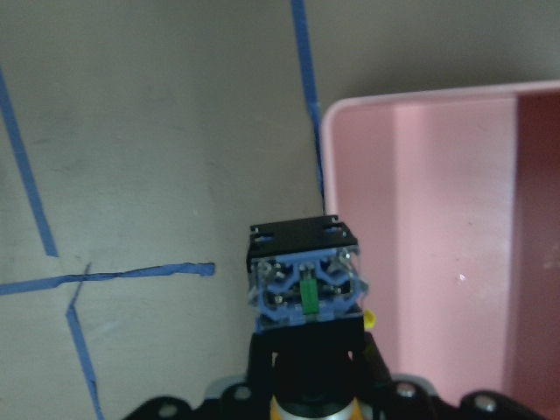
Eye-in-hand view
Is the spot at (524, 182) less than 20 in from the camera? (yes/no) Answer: yes
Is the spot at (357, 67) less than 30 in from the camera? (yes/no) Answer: yes
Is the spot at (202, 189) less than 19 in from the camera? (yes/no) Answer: yes
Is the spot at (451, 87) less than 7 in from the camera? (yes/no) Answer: no
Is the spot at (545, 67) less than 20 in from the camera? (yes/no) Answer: yes
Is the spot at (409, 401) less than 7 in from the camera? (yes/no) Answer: yes
